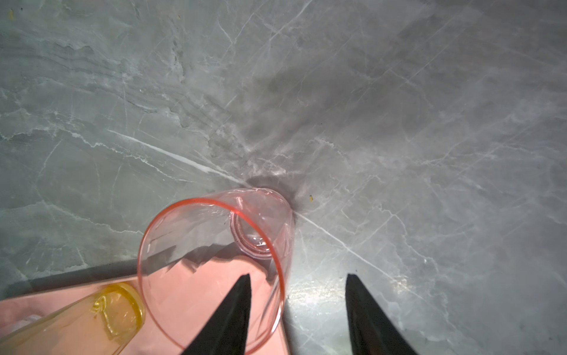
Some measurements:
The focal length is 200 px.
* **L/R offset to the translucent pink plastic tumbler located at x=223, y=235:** Left: 0.069 metres
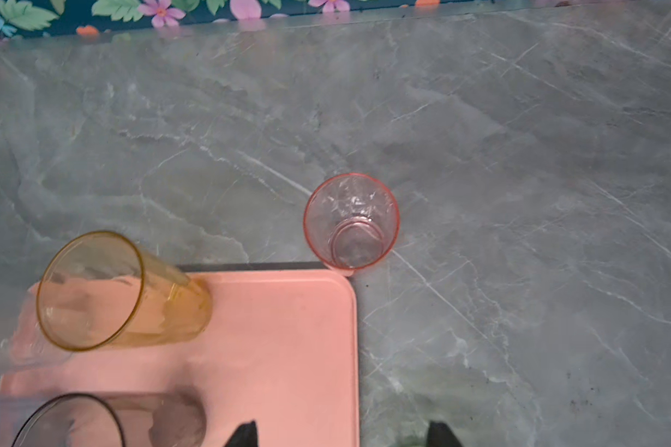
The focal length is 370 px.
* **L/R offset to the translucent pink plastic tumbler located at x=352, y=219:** Right: 0.022 metres
